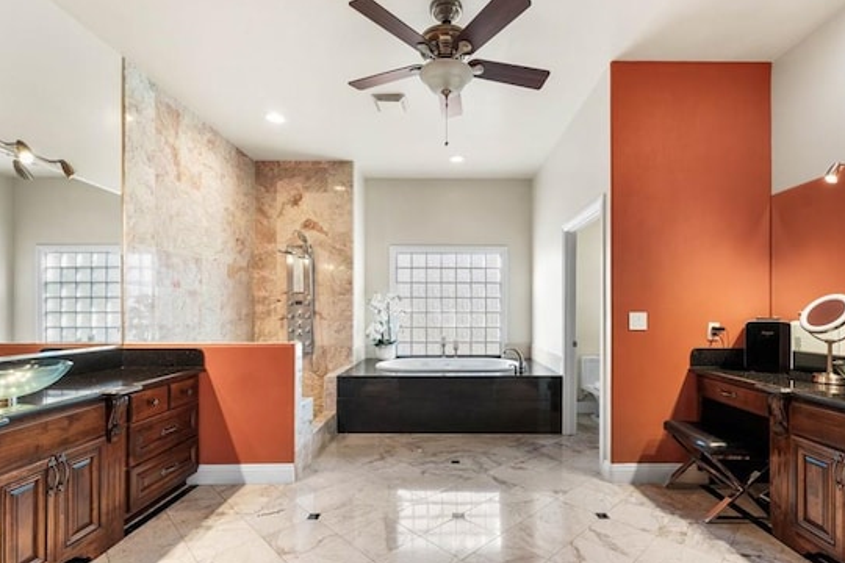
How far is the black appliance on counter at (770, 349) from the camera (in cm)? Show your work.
Edges: (768, 319), (768, 372)
Real span: about 34.9 cm
Apparent span = 372 - 319 = 53 px
Focal length: about 440 px
Distance from the camera = focal length * real span / apparent span = 440 * 34.9 / 53 = 289.7 cm
